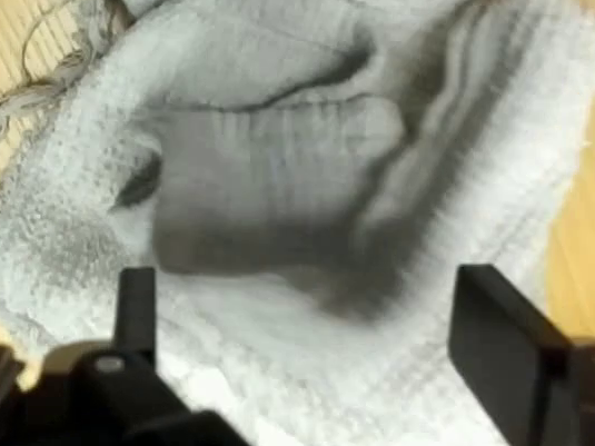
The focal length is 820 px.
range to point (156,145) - 25.9 centimetres
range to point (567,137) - 23.4 centimetres
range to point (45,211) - 26.7 centimetres
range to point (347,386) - 22.6 centimetres
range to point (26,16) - 26.7 centimetres
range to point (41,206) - 26.7 centimetres
